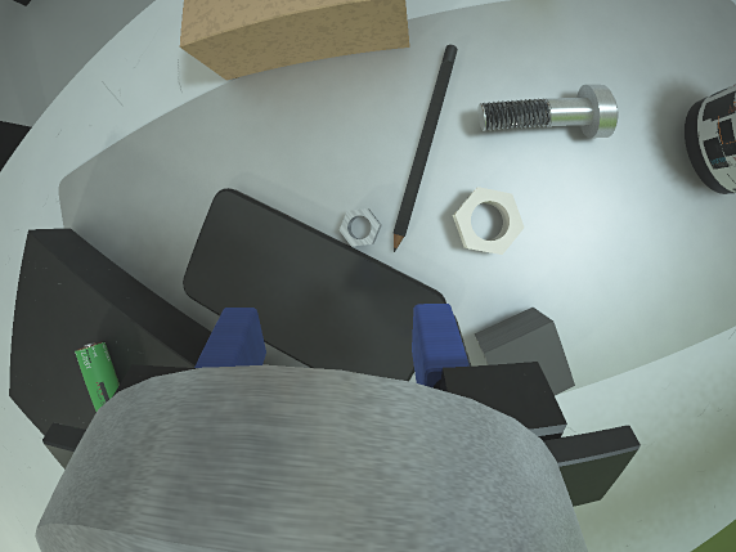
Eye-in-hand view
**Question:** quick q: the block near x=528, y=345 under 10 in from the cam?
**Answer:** Yes

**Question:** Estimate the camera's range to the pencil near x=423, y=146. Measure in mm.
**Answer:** Approximately 201 mm

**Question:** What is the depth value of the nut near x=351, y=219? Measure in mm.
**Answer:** Approximately 210 mm

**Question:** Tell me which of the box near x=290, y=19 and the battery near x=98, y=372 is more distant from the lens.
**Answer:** The battery

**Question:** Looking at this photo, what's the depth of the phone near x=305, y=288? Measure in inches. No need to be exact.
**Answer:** Approximately 9 in

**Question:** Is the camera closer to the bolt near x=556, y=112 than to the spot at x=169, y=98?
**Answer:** Yes

